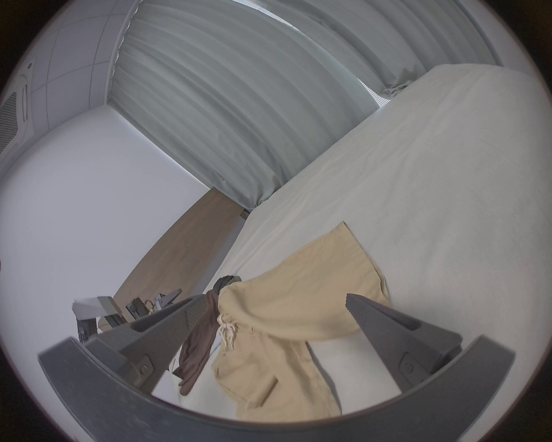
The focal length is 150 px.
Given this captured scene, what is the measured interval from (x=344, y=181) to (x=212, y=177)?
1.276m

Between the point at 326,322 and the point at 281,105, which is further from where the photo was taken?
the point at 281,105

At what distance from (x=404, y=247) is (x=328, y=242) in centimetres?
17.0

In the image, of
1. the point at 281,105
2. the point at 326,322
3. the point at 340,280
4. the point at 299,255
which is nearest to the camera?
the point at 326,322

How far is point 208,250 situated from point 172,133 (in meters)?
1.143

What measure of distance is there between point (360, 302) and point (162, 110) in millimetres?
1788

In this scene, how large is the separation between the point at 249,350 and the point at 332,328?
0.225 meters

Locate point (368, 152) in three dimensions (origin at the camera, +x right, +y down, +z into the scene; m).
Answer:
(0.330, -0.246, 0.450)

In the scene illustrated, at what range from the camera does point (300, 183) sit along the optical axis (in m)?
0.875

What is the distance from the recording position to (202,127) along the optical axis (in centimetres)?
105.3

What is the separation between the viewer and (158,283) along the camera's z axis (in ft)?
2.516

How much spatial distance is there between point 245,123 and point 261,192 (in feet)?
2.001

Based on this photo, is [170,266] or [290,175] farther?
[290,175]

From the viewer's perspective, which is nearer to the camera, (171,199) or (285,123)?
(285,123)

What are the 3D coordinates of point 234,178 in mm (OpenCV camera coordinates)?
(-386, -400, 1339)

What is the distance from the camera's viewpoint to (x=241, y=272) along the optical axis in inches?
25.36

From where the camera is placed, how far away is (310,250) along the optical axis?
36.8 centimetres

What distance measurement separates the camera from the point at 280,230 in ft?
2.034

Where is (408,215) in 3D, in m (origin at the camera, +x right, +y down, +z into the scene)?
(0.225, -0.009, 0.202)

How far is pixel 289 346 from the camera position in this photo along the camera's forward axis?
0.646ft

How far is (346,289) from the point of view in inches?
8.39

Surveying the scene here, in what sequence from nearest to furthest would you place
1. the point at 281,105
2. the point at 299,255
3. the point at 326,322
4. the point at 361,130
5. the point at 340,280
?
the point at 326,322
the point at 340,280
the point at 299,255
the point at 361,130
the point at 281,105

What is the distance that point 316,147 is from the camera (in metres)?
0.987
